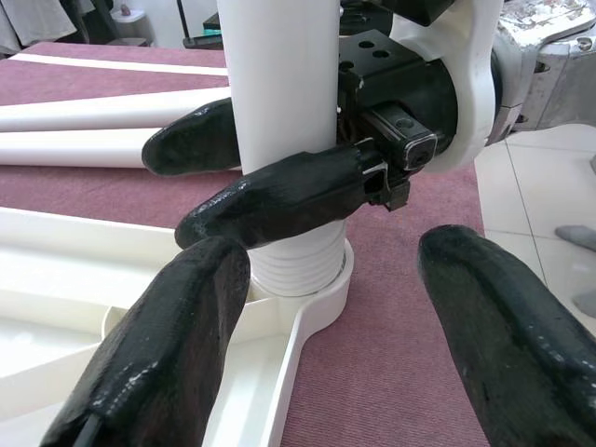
1. What's the camera's distance to the leg at (284,84)?
About 11.0 centimeters.
2. the camera and the point at (287,47) more than 5.8 centimeters apart?
Yes.
3. Which one's further back, the point at (404,272) or the point at (151,297)?
The point at (404,272).
4. Nearer to camera: the point at (64,166), or the point at (111,48)?
The point at (64,166).
5. Which would the camera see as farther away: the point at (76,187) or the point at (228,55)?
The point at (76,187).
6. Checking: how far is the point at (76,187) from the leg at (284,84)?
About 26.2 centimeters.
7. If you measured straight from the point at (111,48) to the point at (151,297) with a ruler, what would you get?
About 63.3 centimeters.
